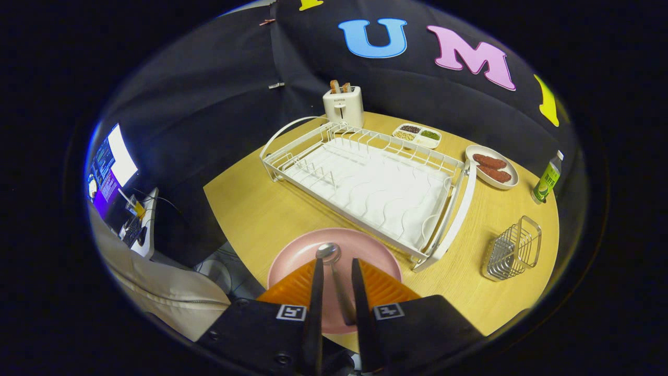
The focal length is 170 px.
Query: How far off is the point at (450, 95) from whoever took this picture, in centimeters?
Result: 45.2 centimeters.
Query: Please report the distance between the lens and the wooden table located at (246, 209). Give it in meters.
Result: 0.361 meters.
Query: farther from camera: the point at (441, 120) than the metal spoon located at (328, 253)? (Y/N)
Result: Y.
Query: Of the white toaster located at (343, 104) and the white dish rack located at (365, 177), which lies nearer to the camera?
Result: The white dish rack.
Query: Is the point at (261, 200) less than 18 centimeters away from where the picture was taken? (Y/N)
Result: N.
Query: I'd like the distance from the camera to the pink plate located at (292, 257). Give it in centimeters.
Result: 24.3 centimeters.
